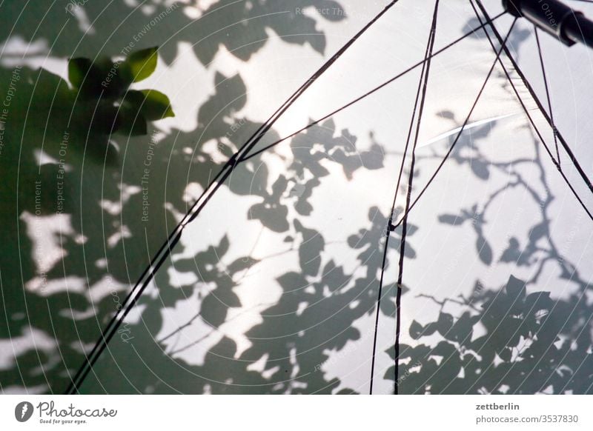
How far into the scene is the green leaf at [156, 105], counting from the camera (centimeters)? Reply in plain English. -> Roughly 40.3 centimeters from the viewpoint.
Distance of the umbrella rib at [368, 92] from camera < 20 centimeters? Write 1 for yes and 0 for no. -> 0
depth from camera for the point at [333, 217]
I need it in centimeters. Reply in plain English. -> Roughly 45.9 centimeters from the viewpoint.
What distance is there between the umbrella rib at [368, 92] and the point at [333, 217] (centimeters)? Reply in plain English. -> That's roughly 12.5 centimeters.
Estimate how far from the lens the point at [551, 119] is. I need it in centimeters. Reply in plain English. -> It's about 47.8 centimeters away.
